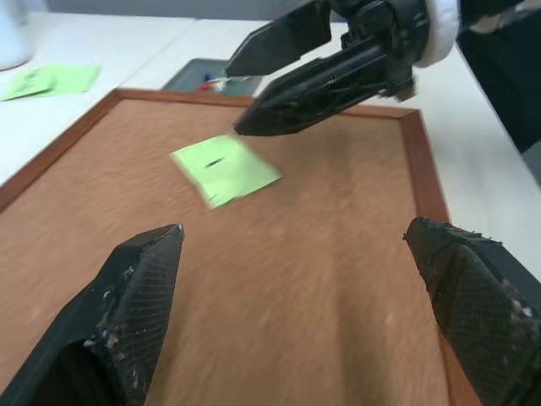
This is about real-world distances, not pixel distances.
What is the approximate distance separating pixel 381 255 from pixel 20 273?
0.639ft

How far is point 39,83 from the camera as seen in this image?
388mm

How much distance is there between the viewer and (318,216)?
202 mm

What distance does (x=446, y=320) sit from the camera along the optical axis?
8.2 cm

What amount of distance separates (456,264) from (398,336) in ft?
0.279

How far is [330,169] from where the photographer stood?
0.235m

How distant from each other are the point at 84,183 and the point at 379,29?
0.208 meters

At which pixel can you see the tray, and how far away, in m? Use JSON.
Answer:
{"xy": [200, 74], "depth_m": 0.383}

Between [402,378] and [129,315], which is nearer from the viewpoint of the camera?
[129,315]

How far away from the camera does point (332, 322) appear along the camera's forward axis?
153 mm

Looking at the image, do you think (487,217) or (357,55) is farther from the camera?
(487,217)

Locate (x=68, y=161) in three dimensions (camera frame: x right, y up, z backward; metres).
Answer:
(-0.155, 0.034, -0.252)

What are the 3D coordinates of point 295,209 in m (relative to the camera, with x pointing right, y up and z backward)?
(0.015, -0.002, -0.206)

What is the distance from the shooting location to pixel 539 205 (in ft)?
0.708

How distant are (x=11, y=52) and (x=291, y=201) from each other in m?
0.449

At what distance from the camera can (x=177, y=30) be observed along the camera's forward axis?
538 mm

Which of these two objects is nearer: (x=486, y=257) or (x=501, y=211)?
(x=486, y=257)

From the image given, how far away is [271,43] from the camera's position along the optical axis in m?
0.209
